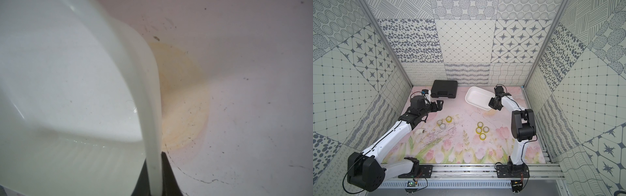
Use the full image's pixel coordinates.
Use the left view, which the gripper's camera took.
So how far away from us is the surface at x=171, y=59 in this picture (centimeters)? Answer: 14 cm
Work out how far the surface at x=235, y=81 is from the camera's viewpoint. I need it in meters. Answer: 0.12 m
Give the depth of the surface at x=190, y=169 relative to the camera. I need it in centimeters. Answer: 16 cm
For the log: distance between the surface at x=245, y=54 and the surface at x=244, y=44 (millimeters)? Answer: 9 mm
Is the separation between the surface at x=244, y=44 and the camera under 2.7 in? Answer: no
